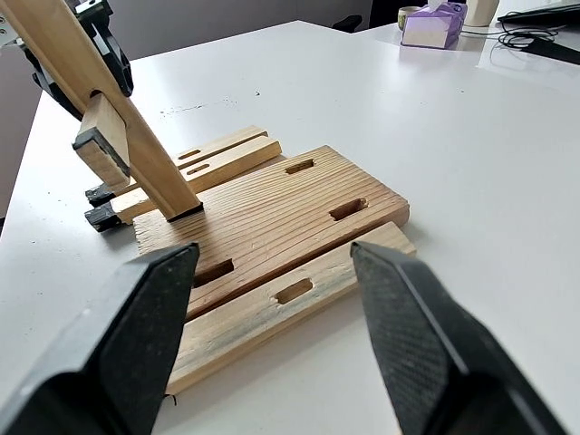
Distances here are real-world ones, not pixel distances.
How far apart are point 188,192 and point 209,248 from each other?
5.8 cm

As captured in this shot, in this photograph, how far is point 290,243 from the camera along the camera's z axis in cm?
22.0

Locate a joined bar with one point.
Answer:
[102, 136]

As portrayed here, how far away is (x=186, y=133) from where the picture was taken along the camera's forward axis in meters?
0.422

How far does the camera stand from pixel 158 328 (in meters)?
0.071

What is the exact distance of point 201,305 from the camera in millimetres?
188

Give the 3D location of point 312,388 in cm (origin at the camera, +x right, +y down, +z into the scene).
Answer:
(1.6, 9.3, 16.6)

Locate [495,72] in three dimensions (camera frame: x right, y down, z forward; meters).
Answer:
(0.350, -0.267, 0.455)

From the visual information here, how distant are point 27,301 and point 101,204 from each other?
0.111 meters

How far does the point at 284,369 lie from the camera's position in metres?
0.174

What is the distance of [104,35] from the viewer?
21.4cm

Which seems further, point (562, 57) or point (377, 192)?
point (562, 57)

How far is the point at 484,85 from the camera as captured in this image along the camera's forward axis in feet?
1.399

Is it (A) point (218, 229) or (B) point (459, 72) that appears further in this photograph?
(B) point (459, 72)

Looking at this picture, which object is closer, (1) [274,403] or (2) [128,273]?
(2) [128,273]

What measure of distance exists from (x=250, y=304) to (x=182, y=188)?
123mm

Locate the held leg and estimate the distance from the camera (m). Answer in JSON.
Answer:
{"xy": [145, 150], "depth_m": 0.208}

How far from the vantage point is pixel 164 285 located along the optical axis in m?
0.076

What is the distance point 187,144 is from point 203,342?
0.314 m
